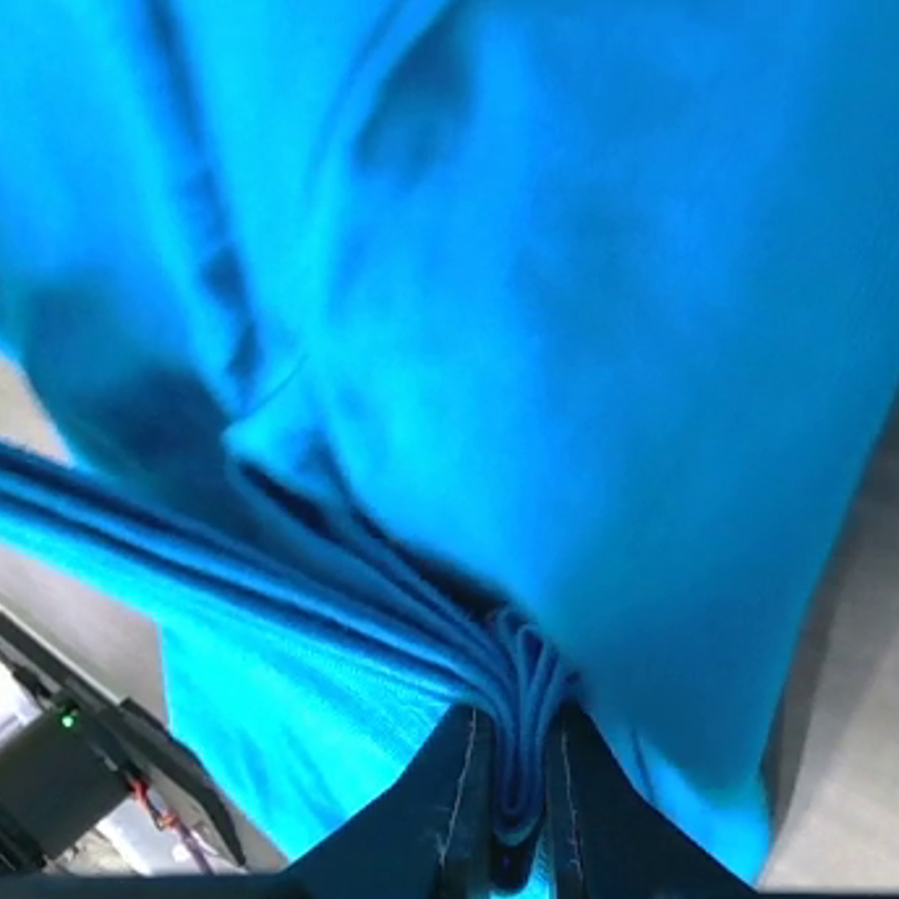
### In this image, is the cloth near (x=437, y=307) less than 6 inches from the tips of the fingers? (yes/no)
Yes.

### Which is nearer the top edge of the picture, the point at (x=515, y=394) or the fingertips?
The point at (x=515, y=394).

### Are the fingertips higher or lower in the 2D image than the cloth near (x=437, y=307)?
Lower.

